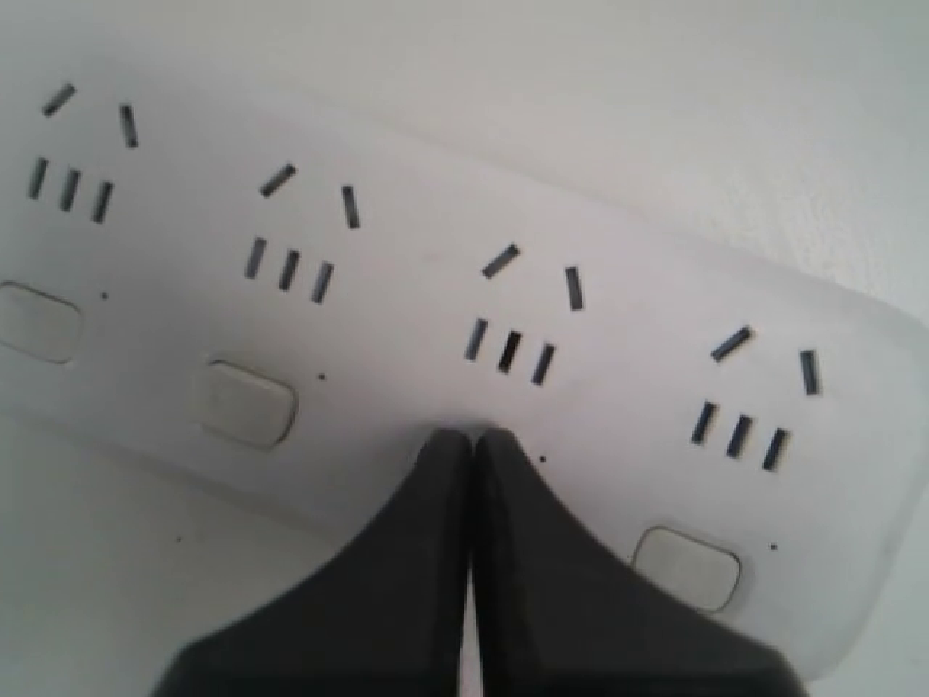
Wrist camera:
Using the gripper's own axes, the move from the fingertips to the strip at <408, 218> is 0.4 inches to the left, 1.7 inches up and 1.2 inches forward.
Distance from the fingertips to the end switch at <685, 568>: 1.7 inches.
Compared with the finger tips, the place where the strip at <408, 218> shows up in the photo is higher.
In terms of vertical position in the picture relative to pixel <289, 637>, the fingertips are further up.
